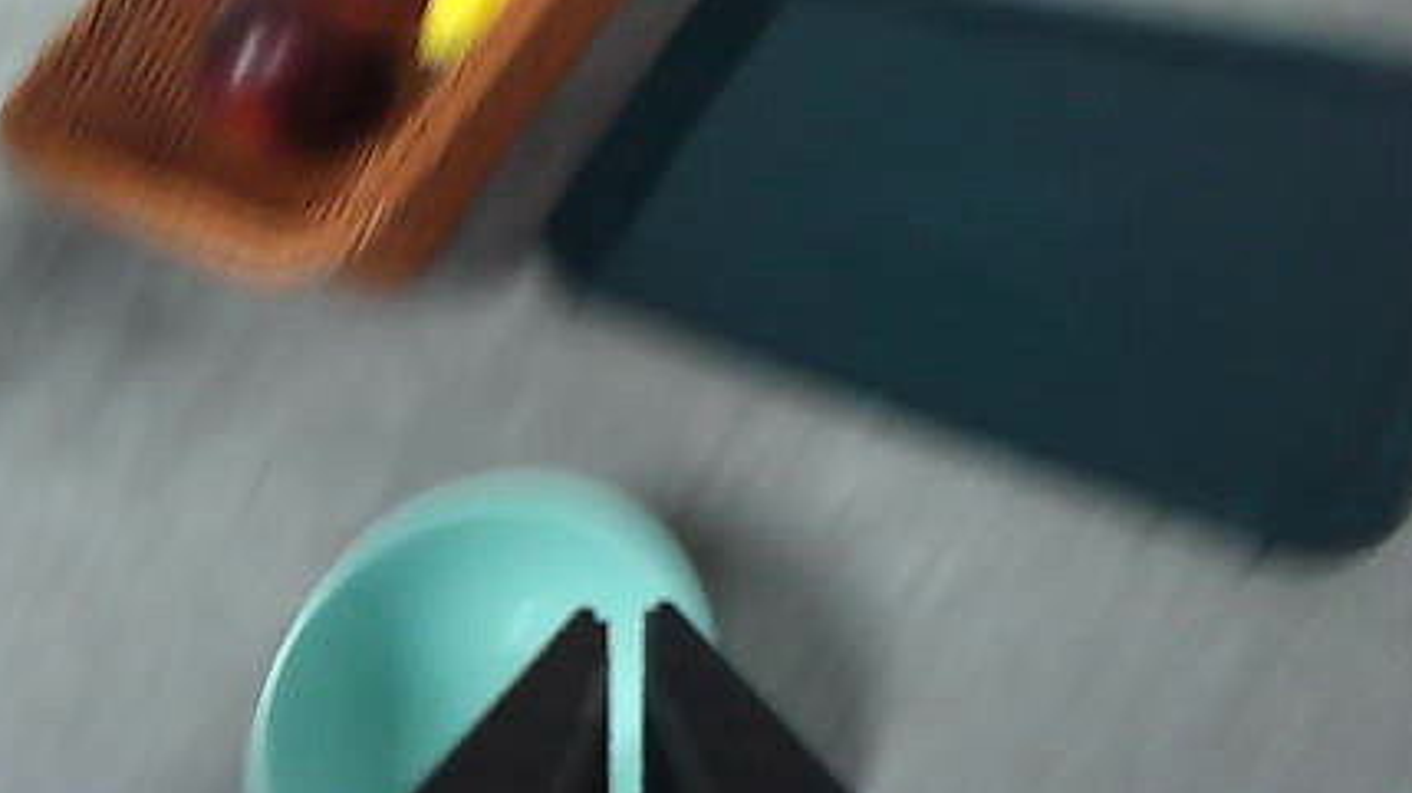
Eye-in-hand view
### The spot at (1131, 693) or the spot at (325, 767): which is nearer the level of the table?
spot at (1131, 693)

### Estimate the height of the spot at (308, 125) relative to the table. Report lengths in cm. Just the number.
4.0

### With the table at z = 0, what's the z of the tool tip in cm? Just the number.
25.7

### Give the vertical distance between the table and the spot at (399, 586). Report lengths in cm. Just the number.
4.1

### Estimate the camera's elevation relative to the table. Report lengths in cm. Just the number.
36.9

